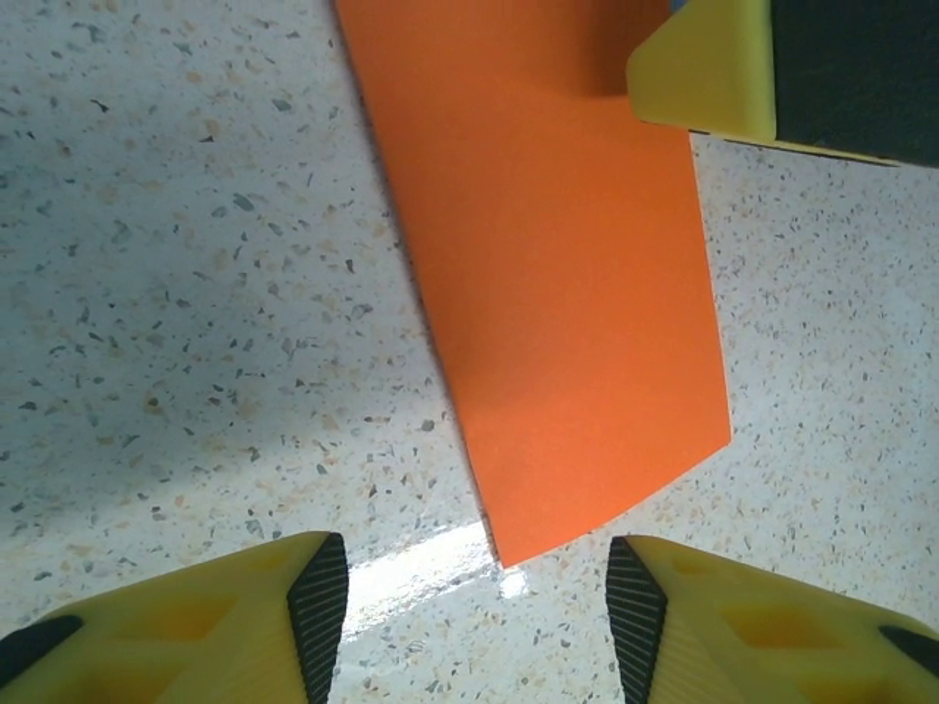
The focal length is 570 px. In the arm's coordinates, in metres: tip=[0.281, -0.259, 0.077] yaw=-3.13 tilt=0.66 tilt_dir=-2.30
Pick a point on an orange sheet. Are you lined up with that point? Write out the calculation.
Orange sheet: pixel (549, 216)
Where the gripper would land if it went straight down: (363, 479)
Gap right in the picture ≈ 0.056 m
Gap up in the picture ≈ 0.075 m
Picture right, in the arm's axes = (cos(yaw), sin(yaw)) = (cos(-3.13), sin(-3.13)) = (-1.000, -0.012)
Picture up, in the arm's axes = (-sin(yaw), cos(yaw)) = (0.012, -1.000)
Move = gap right × picture right + gap up × picture up = 0.056 × (-1.000, -0.012) + 0.075 × (0.012, -1.000) = (-0.055, -0.076) m
Goal = tip + move = (0.281, -0.259) + (-0.055, -0.076) = (0.226, -0.335) m
Distance to move = √((-0.055)² + (-0.076)²) = 0.094 m
Lined up (within 0.02 m)? 0.094 ≥ 0.02, so no
